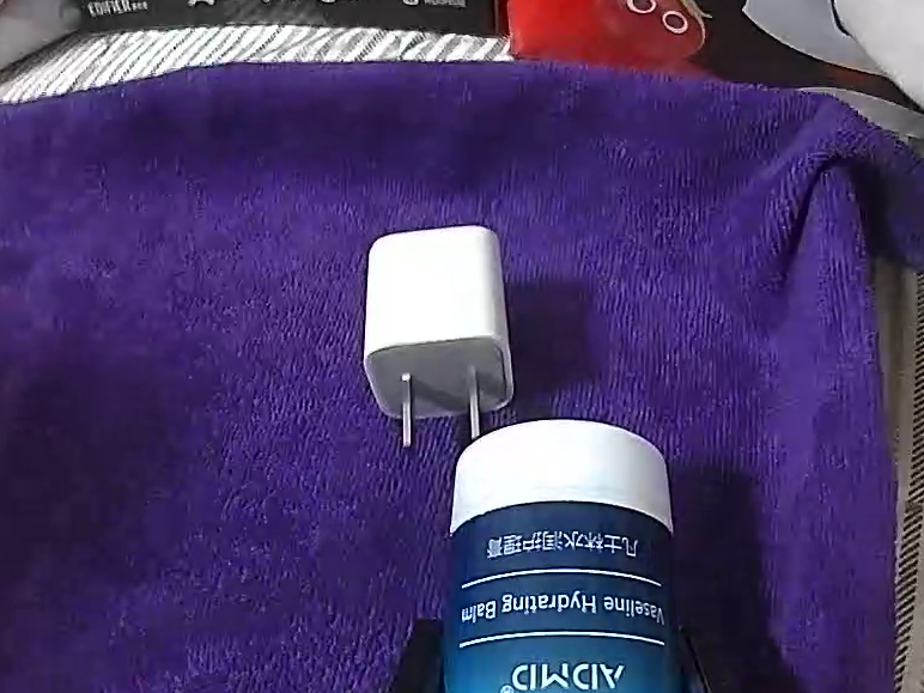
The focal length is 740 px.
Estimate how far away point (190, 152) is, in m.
0.17
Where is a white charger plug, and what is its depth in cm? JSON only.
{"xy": [432, 302], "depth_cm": 13.2}
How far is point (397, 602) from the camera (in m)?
0.13
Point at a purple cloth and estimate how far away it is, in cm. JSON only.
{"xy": [140, 529], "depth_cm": 13.8}
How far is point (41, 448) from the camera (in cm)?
14.7
